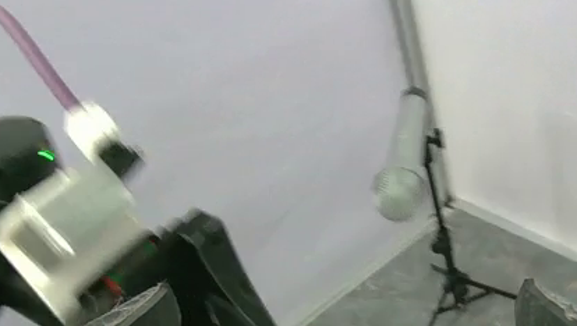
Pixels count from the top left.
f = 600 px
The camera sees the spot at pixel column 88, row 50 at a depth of 764mm.
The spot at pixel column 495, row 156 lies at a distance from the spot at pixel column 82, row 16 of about 641mm.
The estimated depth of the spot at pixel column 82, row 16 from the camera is 751mm.
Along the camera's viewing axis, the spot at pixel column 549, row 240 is 936mm out.
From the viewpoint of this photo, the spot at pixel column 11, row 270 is 355mm away.
